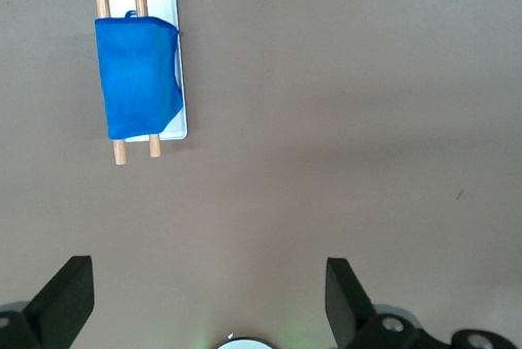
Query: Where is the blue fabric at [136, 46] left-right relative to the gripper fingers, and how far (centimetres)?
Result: Maybe 11.4 centimetres to the left.
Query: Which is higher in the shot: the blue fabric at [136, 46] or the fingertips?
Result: In the shot, the blue fabric at [136, 46] appears higher than the fingertips.
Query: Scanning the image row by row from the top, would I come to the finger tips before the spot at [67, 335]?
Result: Yes.
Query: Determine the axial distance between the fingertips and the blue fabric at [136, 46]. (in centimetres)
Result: I'd say 35.0 centimetres.
